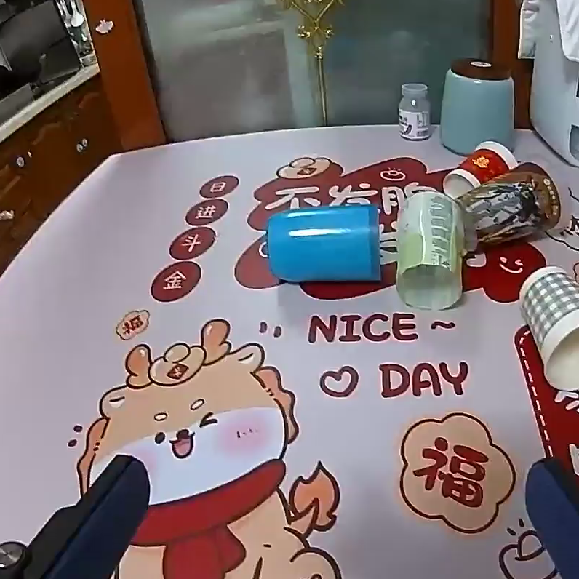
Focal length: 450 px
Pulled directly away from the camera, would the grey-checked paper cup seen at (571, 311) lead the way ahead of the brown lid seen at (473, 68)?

No.

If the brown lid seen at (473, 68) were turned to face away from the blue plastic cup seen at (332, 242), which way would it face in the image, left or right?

Right.

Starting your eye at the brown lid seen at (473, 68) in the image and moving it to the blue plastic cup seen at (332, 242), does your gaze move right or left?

Left.

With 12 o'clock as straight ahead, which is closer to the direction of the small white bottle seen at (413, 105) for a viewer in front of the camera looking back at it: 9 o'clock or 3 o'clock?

9 o'clock.

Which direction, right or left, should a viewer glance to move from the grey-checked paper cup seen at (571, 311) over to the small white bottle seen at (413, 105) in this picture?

Left.

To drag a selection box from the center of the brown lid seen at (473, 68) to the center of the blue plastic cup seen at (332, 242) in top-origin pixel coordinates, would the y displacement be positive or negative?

Positive.

